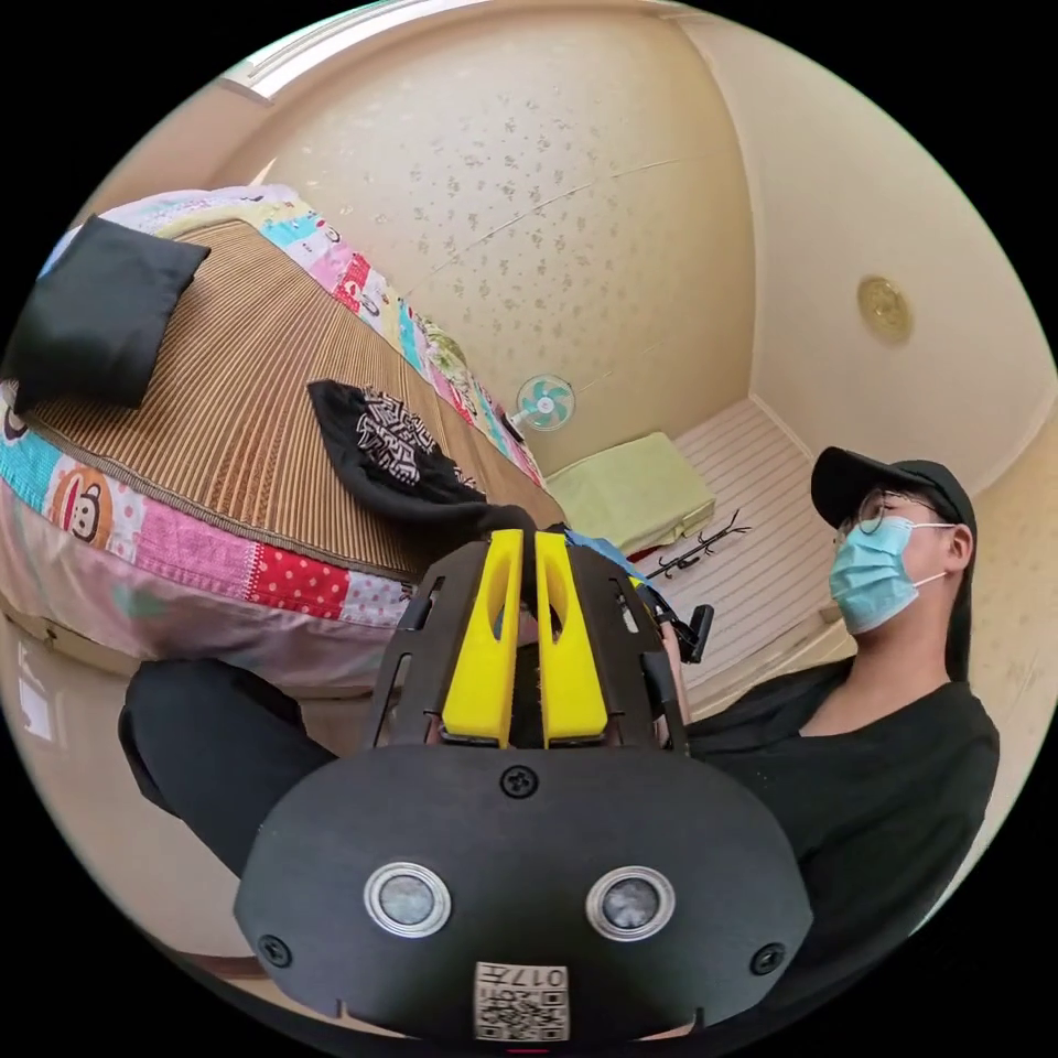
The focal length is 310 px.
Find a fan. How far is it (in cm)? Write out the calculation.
Pixel: (546, 402)
Endpoints: (518, 396), (572, 412)
Size in pixels = √((572 - 518)² + (412 - 396)²) = 56 px
True size ≈ 36.2 cm
Distance = focal length × true size / size in pixels = 310 × 36.2 / 56 = 200.4 cm
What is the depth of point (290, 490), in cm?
30.5
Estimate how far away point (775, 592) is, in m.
2.292
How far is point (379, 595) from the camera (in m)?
0.375
